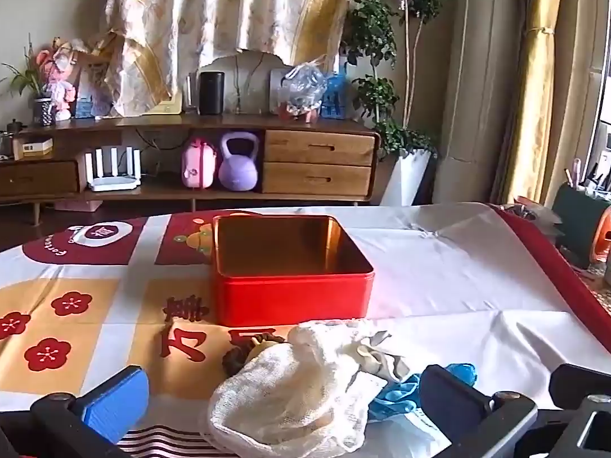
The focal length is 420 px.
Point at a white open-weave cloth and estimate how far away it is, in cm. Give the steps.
Position in the image: (299, 400)
Opposite edges: (211, 396), (381, 388)
Size in pixels = √((381 - 211)² + (396 - 388)²) = 170 px
True size ≈ 13.4 cm
Depth = focal length × true size / size in pixels = 420 × 13.4 / 170 = 33.1 cm
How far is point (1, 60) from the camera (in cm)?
160.7
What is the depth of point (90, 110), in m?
1.794
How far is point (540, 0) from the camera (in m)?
1.289
